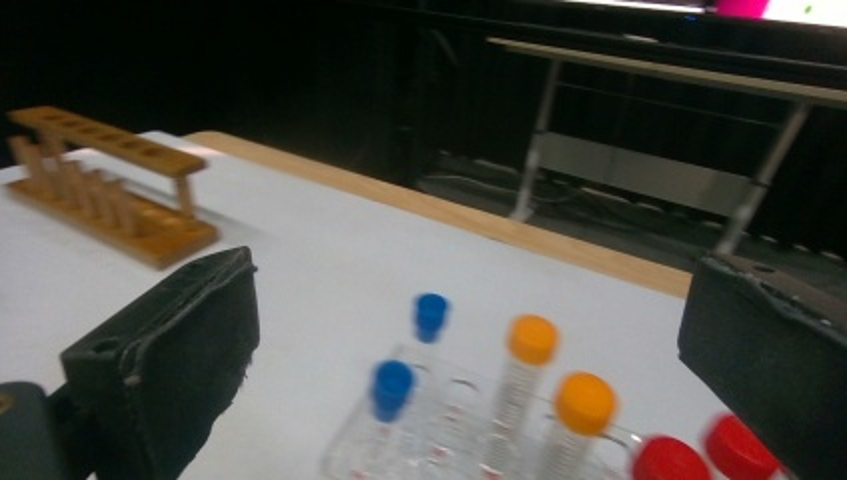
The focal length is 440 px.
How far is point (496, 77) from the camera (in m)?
2.102
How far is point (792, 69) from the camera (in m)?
0.889
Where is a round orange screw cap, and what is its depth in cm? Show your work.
Position in the image: (534, 335)
Endpoints: (527, 363), (538, 317)
Span in pixels = sqrt((538 - 527)**2 + (363 - 317)**2) = 47 px
True span ~ 2.0 cm
Distance = focal length * true span / span in pixels = 440 * 2.0 / 47 = 18.7 cm
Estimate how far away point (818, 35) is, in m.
1.325
